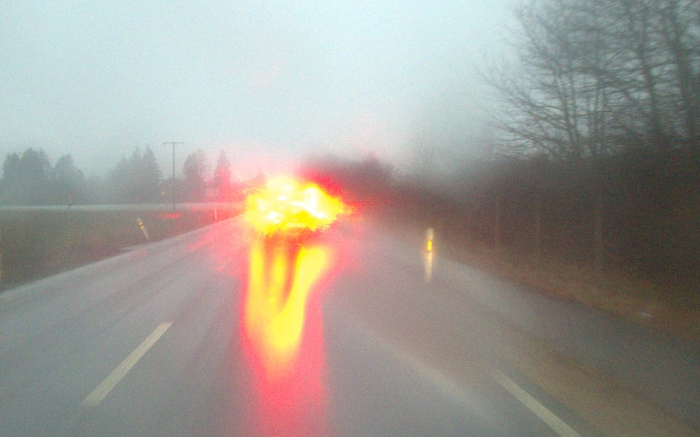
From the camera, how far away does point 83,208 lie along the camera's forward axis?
33943 millimetres

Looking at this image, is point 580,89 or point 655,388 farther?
point 580,89

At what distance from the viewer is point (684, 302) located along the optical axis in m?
15.7

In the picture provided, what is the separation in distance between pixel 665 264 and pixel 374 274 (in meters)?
6.65

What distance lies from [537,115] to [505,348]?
24.0 meters

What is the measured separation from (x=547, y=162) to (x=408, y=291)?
15.0m

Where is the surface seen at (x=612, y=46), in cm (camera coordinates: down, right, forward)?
(-320, 510, 1619)

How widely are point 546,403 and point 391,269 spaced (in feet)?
43.7

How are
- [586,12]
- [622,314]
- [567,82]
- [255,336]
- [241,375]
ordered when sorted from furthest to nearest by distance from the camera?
[567,82], [586,12], [622,314], [255,336], [241,375]

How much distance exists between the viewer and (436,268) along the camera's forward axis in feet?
54.1

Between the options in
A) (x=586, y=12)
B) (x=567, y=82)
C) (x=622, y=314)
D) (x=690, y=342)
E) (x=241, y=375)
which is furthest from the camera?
(x=567, y=82)

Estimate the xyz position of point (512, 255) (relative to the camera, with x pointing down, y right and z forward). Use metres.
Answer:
(1.17, 5.44, 27.88)

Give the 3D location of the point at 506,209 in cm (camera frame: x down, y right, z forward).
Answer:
(-31, 544, 2883)

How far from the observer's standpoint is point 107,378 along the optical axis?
6.85 metres

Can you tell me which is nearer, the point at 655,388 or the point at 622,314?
the point at 655,388

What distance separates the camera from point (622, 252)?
20.8 m

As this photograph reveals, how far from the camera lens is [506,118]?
31.4m

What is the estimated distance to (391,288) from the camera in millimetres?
15091

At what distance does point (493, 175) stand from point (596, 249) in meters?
9.67

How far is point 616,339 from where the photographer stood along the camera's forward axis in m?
10.9

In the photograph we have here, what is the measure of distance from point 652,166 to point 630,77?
254 centimetres

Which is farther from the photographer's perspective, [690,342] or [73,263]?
[73,263]

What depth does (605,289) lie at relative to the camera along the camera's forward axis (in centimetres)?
1661
